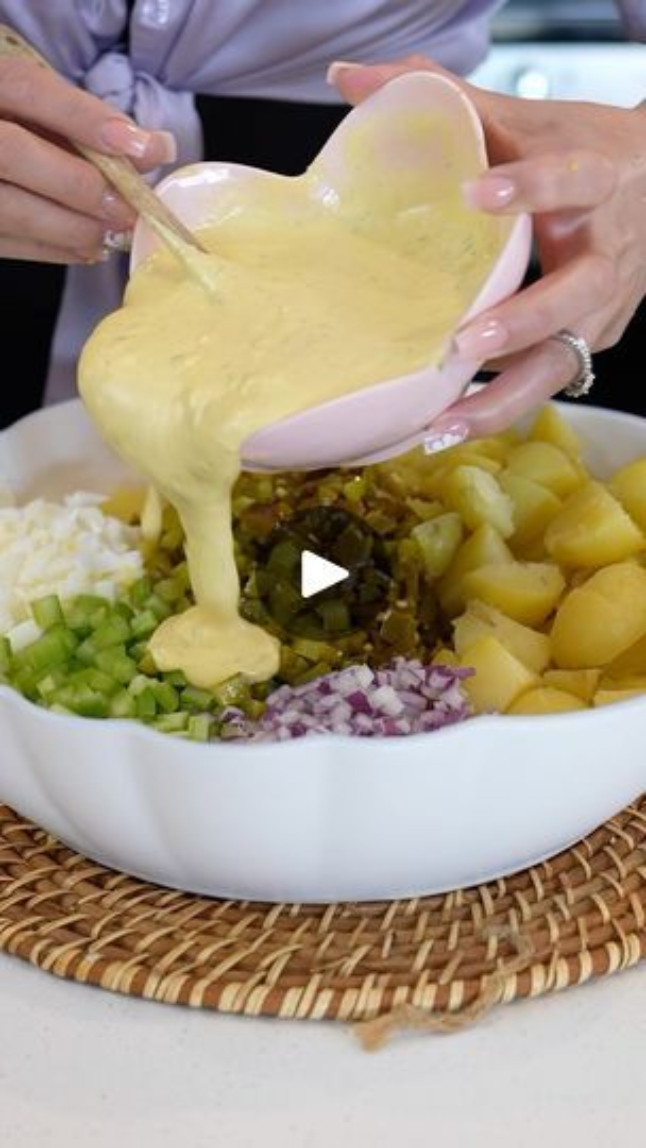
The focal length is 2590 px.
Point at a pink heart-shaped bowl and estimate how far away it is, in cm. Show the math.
Location: (421, 166)
Opposite edges: (336, 464), (400, 77)
Span in the image = sqrt((400 - 336)^2 + (464 - 77)^2) = 392 px
Real span: about 13.5 cm
Distance = focal length * real span / span in the image = 2590 * 13.5 / 392 = 89.2 cm
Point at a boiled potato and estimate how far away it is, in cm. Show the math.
Location: (517, 589)
Opposite edges: (462, 583), (562, 592)
Span in the image = sqrt((562 - 462)^2 + (592 - 583)^2) = 100 px
Real span: about 3.7 cm
Distance = focal length * real span / span in the image = 2590 * 3.7 / 100 = 95.8 cm
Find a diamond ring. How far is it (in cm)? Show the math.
Location: (583, 364)
Opposite edges: (570, 332), (583, 394)
Span in the image = sqrt((583 - 570)^2 + (394 - 332)^2) = 63 px
Real span: about 2.2 cm
Distance = focal length * real span / span in the image = 2590 * 2.2 / 63 = 90.4 cm
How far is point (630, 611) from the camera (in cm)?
92.6
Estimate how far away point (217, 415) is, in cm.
82.8
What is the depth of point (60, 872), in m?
0.895
